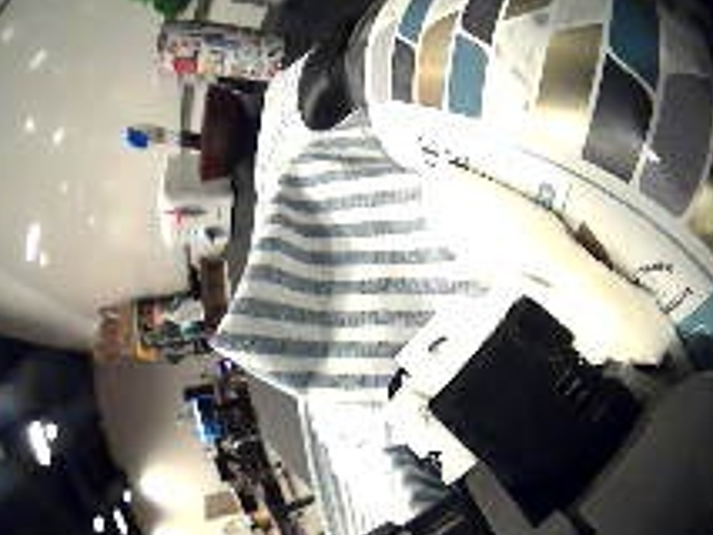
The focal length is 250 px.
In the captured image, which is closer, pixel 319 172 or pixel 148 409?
pixel 319 172

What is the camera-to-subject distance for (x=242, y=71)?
28.7 centimetres

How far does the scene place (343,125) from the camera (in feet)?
0.37

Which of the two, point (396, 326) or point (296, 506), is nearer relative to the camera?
point (396, 326)

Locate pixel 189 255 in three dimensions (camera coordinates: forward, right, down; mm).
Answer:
(1420, -1068, -88)

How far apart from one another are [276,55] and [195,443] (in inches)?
244.76

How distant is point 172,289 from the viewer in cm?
178.4

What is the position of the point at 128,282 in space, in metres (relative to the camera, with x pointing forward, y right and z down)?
(1.422, -1.667, 0.088)

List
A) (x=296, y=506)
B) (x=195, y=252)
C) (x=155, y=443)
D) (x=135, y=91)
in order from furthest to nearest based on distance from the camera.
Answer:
(x=155, y=443), (x=296, y=506), (x=195, y=252), (x=135, y=91)

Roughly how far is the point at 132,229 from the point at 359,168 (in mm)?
1443

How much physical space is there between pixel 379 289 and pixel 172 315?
5.066ft

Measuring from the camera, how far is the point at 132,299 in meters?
1.68

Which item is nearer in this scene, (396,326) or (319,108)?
(396,326)

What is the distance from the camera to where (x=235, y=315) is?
7.4 centimetres

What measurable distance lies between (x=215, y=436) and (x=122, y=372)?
2.64 meters

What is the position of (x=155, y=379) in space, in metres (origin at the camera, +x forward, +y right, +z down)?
(4.152, -4.335, 2.418)

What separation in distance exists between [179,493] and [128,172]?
6.21 m

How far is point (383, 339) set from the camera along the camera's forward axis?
0.09 meters

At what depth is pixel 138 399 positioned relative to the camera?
12.236 ft

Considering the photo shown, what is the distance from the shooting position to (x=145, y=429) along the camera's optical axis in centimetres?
350.7

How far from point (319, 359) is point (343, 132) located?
100mm

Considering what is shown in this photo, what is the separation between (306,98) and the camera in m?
0.12

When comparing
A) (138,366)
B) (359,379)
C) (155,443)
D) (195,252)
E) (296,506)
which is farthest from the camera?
(138,366)
